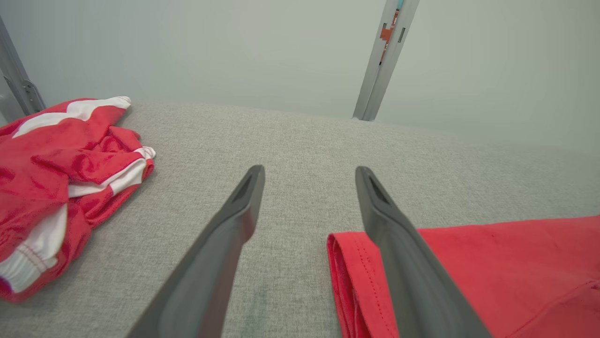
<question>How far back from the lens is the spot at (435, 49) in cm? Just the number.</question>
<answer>59.4</answer>
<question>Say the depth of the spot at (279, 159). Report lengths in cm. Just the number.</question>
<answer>26.0</answer>
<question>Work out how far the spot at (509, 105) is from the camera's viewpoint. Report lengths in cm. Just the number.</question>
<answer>68.7</answer>
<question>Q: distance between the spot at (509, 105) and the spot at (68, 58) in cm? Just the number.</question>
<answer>128.9</answer>
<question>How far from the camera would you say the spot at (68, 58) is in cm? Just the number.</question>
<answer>58.9</answer>
